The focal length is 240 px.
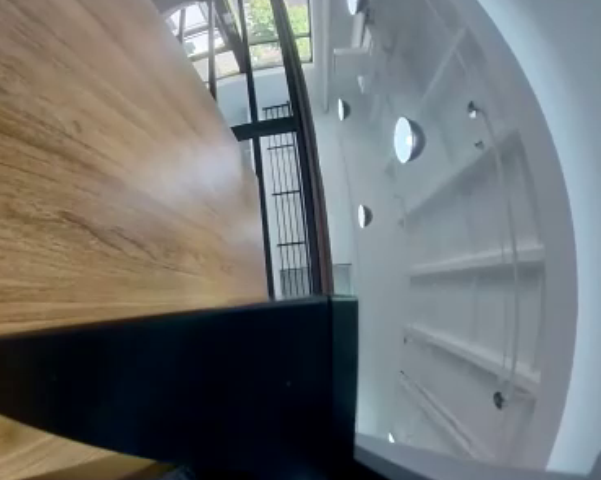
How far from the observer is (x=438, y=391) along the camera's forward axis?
3.842 m

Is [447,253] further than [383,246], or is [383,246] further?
[383,246]

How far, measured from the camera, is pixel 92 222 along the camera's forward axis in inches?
5.95

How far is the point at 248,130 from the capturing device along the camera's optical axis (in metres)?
1.032

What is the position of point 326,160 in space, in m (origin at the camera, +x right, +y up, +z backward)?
(0.608, 1.834, -5.837)

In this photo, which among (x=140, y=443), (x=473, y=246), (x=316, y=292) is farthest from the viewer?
(x=473, y=246)

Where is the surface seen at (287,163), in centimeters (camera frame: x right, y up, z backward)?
(-28.2, 182.4, -599.6)

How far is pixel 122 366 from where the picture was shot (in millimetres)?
51

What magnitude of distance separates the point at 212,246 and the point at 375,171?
586.9 cm

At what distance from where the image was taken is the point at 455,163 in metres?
3.737

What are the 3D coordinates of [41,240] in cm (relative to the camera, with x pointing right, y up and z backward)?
(-15.4, 1.1, -10.5)

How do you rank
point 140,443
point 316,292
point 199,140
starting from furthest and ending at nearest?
point 316,292
point 199,140
point 140,443

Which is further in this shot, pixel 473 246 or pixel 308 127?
pixel 473 246

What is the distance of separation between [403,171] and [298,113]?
4.933 m

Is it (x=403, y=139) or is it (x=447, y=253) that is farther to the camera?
(x=447, y=253)

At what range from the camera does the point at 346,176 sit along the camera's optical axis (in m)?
5.808

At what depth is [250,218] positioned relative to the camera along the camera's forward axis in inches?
27.13

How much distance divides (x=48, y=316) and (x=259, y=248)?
66.4cm

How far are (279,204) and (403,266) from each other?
3169 mm

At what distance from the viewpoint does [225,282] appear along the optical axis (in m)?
0.424

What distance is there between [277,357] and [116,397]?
0.051 meters

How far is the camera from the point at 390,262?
5.628m

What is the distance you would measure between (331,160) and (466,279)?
3.716m
